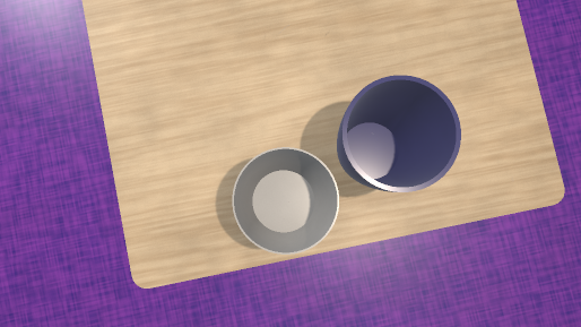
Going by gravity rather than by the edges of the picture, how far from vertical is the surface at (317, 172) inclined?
9°
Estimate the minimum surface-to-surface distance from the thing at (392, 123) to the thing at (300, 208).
1.1 cm
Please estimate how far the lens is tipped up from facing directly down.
6°
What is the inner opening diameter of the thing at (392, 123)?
6.6 cm
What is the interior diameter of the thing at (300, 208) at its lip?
6.8 cm
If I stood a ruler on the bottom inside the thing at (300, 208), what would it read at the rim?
5.6 cm
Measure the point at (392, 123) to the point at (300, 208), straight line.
9.8 cm
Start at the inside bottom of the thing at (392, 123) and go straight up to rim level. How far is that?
8.2 cm
